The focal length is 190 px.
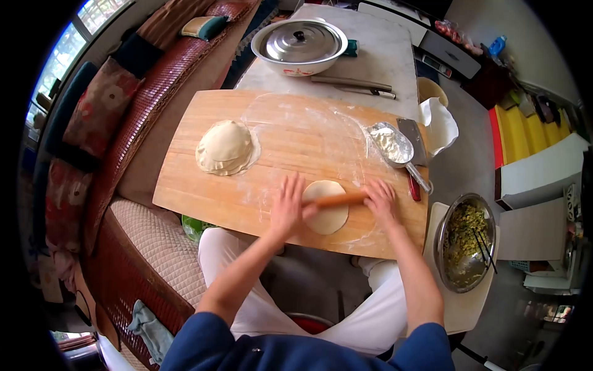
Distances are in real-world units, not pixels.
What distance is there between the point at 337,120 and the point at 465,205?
555mm

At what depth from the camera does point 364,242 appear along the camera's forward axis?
1.678 feet

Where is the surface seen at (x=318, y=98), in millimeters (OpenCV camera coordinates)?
(41, -343, 623)

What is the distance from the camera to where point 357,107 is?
611 mm

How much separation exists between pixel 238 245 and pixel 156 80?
111.5cm

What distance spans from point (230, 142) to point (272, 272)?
67.8 cm

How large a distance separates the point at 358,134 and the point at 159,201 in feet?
2.334

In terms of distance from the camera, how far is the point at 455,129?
595 millimetres

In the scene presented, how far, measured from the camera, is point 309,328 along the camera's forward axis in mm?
447

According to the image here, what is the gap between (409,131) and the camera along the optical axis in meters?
0.581

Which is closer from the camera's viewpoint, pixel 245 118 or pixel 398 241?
pixel 398 241

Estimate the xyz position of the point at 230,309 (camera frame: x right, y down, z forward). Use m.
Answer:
(-0.155, 0.233, 0.309)

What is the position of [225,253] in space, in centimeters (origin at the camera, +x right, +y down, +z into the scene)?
(-21.0, 15.3, 44.3)

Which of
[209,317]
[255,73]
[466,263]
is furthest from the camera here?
[255,73]

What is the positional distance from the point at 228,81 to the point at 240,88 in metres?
0.592

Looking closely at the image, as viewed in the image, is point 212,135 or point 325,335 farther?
point 212,135

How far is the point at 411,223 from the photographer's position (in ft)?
1.697

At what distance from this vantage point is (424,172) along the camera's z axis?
0.542 meters

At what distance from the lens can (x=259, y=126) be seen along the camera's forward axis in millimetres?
587

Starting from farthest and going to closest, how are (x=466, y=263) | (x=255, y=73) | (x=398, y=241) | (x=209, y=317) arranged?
(x=255, y=73)
(x=466, y=263)
(x=398, y=241)
(x=209, y=317)

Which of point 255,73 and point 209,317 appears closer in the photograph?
point 209,317

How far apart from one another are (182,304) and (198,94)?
823 mm

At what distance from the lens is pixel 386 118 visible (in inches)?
23.44
